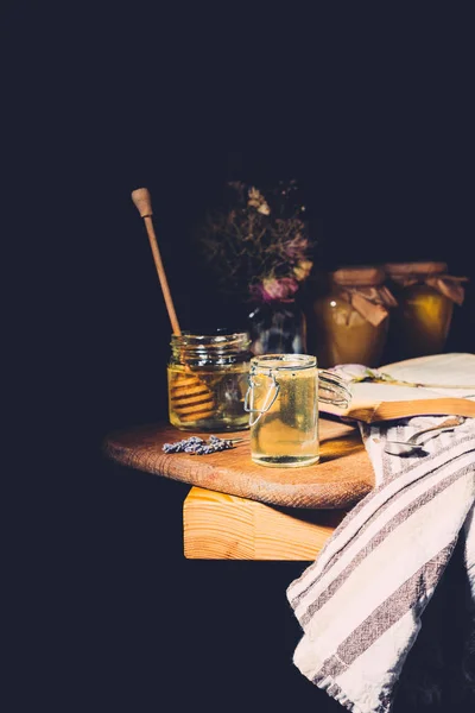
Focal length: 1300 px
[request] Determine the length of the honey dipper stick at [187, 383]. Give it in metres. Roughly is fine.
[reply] 0.2
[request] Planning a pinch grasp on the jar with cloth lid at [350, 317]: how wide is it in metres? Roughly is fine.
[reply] 0.1
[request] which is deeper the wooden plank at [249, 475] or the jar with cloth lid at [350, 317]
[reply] jar with cloth lid
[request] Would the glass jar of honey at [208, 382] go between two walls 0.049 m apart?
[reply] no
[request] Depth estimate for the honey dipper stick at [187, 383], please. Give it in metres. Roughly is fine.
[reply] 1.2
